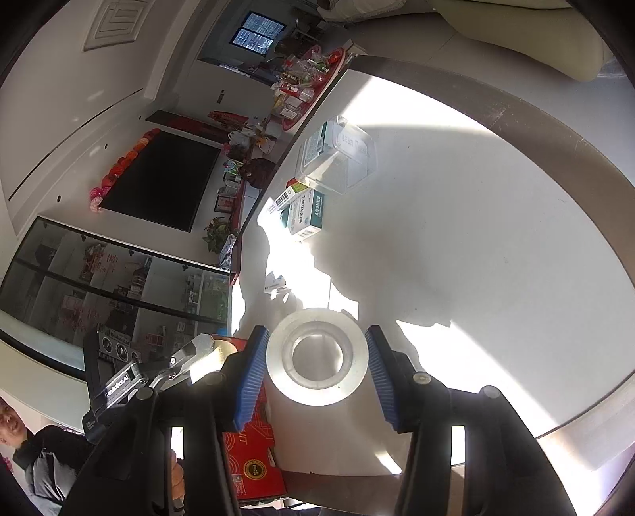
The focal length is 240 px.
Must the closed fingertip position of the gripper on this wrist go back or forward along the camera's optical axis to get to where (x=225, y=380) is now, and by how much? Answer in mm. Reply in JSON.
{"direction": "back", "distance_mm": 55}

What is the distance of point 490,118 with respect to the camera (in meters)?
0.139

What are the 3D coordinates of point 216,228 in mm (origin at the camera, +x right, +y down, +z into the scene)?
(-972, -381, 2220)

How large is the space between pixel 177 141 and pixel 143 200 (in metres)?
1.456

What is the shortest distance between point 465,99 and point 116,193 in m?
2.838

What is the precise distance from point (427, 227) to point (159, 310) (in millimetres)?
1738

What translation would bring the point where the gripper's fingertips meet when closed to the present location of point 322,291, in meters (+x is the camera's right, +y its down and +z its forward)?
(0.007, -0.007, 0.167)

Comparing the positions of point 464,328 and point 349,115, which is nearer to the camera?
point 464,328

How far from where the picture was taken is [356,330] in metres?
0.115

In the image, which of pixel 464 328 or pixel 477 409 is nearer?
pixel 477 409

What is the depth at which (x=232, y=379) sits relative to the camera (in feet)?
0.248

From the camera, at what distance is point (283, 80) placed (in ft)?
4.250

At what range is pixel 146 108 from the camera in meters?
2.645

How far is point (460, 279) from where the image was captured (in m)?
0.152

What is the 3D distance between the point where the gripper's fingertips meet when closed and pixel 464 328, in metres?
0.101

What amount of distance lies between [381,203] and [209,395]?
234 millimetres

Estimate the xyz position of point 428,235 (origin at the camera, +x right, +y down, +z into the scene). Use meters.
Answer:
(0.093, -0.026, 0.185)

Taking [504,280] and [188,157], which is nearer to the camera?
[504,280]

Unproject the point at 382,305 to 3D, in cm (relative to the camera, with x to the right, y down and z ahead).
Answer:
(5.9, 3.4, 21.1)

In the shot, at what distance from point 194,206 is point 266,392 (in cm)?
254.0

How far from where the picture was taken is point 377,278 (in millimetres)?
225

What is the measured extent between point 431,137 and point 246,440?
456 mm

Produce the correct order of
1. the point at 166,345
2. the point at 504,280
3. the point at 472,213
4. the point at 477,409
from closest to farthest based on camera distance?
1. the point at 477,409
2. the point at 504,280
3. the point at 472,213
4. the point at 166,345

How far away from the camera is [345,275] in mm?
267

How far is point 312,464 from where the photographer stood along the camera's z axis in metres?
0.222

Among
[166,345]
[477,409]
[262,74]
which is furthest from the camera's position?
[262,74]

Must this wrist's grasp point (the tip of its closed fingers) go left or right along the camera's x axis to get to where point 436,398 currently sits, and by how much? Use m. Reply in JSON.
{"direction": "right", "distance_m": 0.036}
